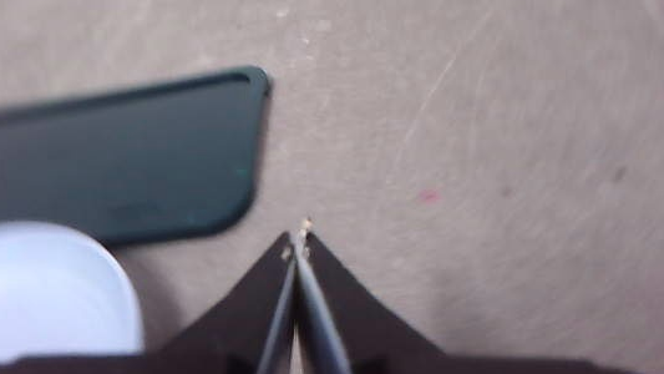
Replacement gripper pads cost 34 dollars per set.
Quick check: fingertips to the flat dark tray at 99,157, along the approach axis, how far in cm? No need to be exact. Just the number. 23
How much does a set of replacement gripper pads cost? A set costs 34 dollars.
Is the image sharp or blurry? Rather blurry
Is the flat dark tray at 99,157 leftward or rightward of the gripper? left
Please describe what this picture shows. Dark gripper fingers point over a greyish, scuffed surface, with a flat dark tray-like object and part of a round white object on the left.
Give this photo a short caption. Gripper above a scuffed surface
